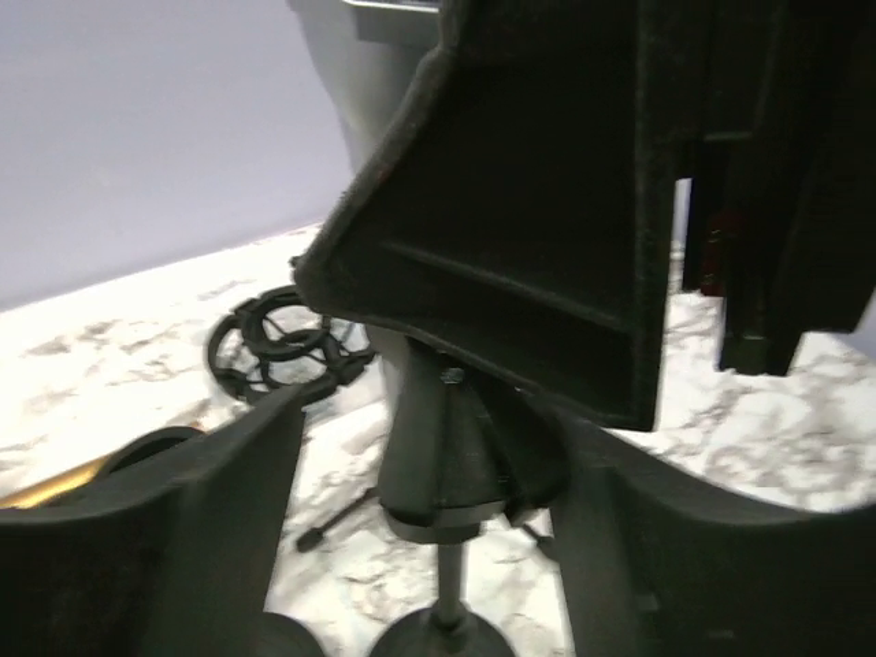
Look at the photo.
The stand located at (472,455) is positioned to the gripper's right.
